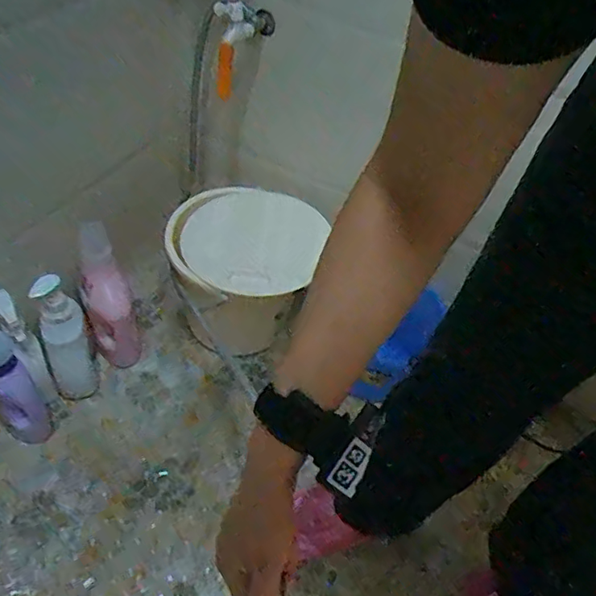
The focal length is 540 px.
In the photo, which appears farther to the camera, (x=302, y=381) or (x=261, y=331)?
(x=261, y=331)

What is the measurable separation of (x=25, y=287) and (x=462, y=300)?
695 millimetres

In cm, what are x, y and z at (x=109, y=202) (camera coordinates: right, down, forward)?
(-32.9, -16.7, 94.6)

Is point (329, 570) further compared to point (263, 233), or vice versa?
point (263, 233)

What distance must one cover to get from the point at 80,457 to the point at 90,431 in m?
0.051

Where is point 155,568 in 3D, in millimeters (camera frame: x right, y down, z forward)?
(-243, 462, 925)

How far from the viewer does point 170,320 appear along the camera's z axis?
118.6 cm

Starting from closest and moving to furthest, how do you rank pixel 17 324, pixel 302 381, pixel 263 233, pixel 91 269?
1. pixel 302 381
2. pixel 17 324
3. pixel 91 269
4. pixel 263 233

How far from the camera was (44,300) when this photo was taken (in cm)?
91.7

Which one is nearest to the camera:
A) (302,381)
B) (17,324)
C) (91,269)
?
(302,381)

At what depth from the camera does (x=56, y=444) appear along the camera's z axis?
100.8 centimetres

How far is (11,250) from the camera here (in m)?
0.813

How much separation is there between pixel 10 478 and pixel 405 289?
87.3 centimetres

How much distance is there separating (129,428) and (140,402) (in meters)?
0.057

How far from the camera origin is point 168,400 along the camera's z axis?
3.683 feet

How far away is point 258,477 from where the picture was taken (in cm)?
103.5

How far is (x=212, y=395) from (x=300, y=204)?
0.442 m

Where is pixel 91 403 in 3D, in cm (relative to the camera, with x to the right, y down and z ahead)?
(-40.8, 20.9, 106.9)

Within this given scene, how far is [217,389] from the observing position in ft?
3.782

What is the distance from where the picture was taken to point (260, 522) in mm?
992

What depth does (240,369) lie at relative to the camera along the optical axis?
46.56 inches

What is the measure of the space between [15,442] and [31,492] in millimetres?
93

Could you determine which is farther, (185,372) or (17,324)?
(185,372)
